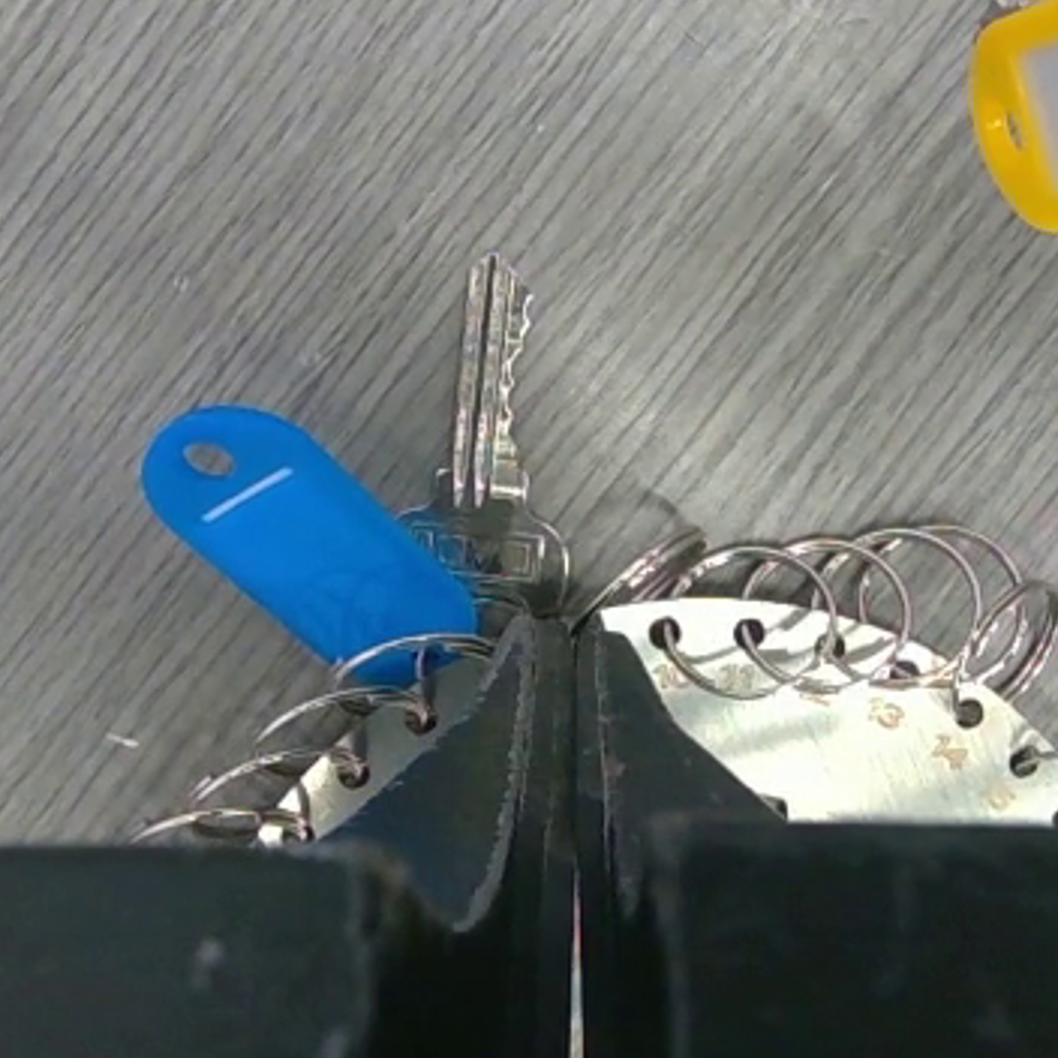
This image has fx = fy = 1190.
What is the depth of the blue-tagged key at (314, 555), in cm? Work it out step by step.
Actual size: about 3.7 cm
Edges: (175, 419), (401, 639)
Apparent size = sqrt((401 - 175)^2 + (639 - 419)^2) = 315 px
Depth = focal length * actual size / apparent size = 1190 * 3.7 / 315 = 14.0 cm
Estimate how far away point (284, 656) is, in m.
0.156
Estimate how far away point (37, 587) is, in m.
0.151
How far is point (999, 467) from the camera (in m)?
0.166
